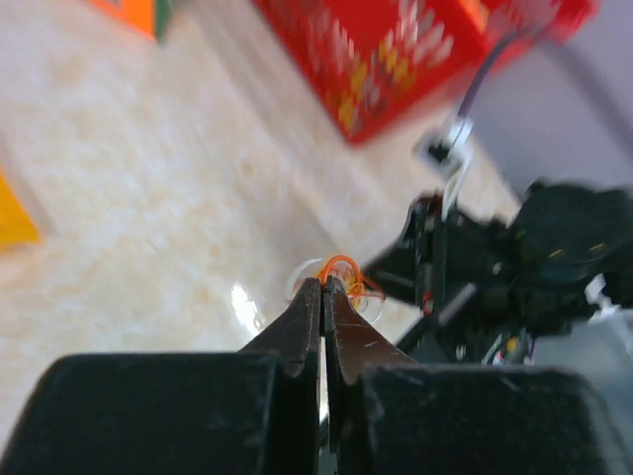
> Work out whether the surface at (520, 280) or the surface at (381, 137) is the more distant one.
the surface at (381, 137)
> How far back from the lens is the surface at (178, 147) in centimetres?
42.3 cm
> Roughly how far is the surface at (189, 273) from the surface at (178, 147) in the actual scene in centimetres?
14.2 cm
